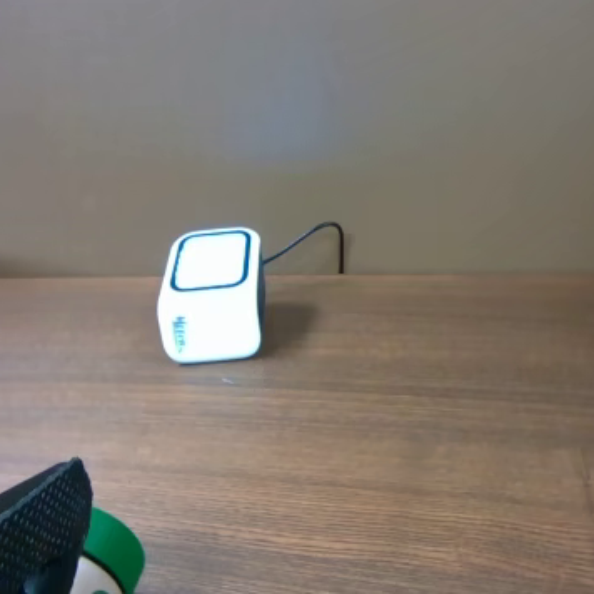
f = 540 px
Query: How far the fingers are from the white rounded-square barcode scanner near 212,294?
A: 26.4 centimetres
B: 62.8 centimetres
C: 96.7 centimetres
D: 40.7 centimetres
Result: D
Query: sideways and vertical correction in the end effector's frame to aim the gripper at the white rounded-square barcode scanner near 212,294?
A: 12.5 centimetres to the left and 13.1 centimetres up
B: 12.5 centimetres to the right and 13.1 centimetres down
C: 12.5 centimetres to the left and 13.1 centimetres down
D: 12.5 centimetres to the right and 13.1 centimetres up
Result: C
